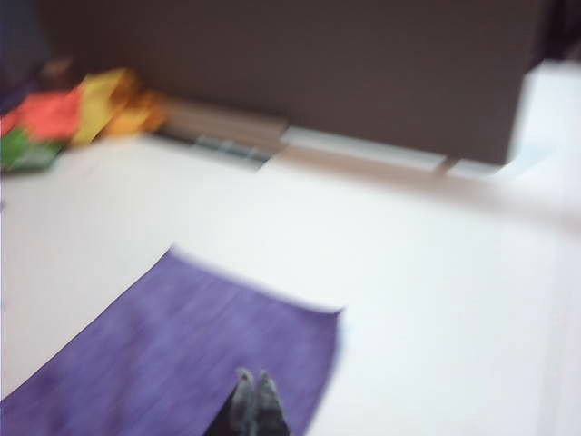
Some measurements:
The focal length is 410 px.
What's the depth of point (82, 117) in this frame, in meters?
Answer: ~0.911 m
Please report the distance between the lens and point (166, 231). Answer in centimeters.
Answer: ~66.6 cm
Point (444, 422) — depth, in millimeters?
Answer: ~388 mm
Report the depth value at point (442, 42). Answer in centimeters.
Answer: ~61.5 cm
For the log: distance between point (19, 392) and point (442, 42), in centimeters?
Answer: ~70.4 cm
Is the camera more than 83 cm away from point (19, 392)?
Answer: no
